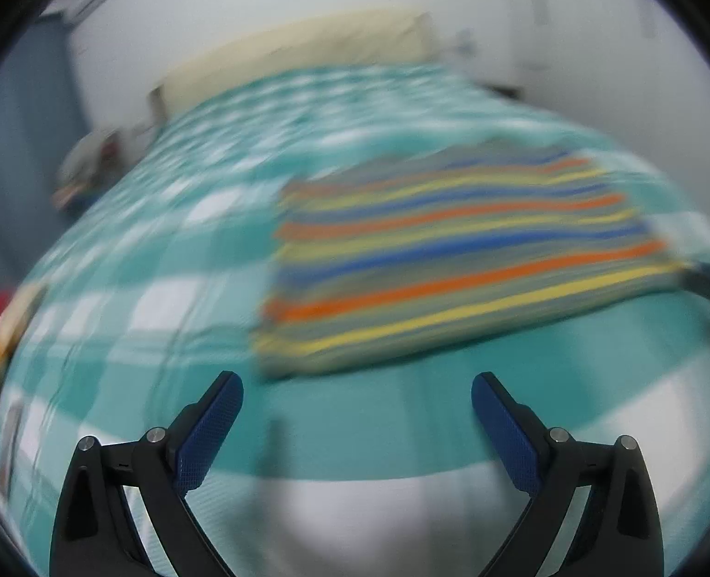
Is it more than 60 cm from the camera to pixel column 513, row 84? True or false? True
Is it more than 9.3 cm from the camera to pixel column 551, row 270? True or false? True
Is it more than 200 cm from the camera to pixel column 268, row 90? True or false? False
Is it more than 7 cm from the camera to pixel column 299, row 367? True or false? True
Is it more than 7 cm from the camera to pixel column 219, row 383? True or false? True
